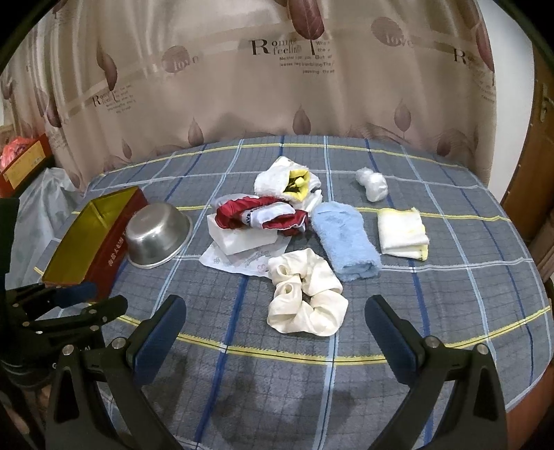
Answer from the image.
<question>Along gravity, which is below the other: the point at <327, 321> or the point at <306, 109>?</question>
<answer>It's the point at <327, 321>.</answer>
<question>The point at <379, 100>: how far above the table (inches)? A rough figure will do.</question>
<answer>Its height is 5 inches.</answer>
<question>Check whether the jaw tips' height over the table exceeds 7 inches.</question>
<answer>nope</answer>
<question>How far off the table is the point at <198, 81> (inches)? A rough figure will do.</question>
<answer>It's 8 inches up.</answer>
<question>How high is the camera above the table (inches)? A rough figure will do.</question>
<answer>The camera is at 8 inches.</answer>
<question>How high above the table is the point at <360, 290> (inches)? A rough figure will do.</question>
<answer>It's 0 inches up.</answer>
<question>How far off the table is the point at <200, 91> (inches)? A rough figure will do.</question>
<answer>Its height is 7 inches.</answer>
